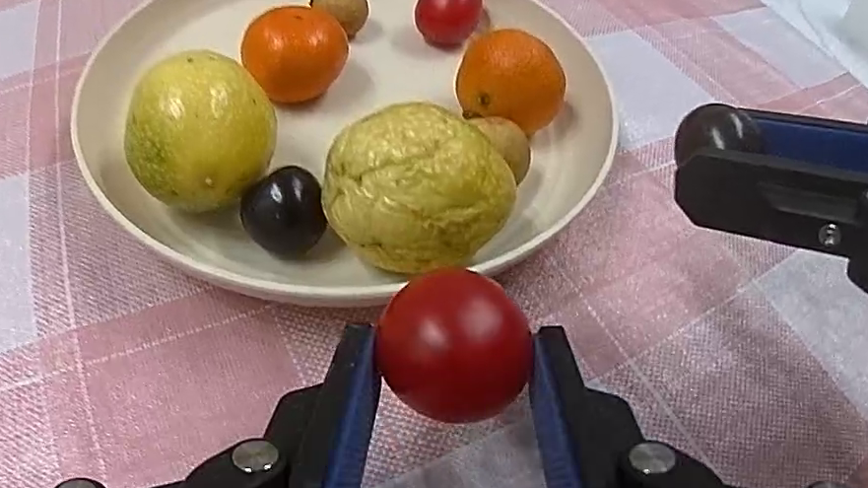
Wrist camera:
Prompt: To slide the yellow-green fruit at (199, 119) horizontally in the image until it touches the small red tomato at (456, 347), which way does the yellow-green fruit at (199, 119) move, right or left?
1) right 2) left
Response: 1

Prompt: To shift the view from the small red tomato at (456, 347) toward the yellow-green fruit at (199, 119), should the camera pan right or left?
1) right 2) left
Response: 2

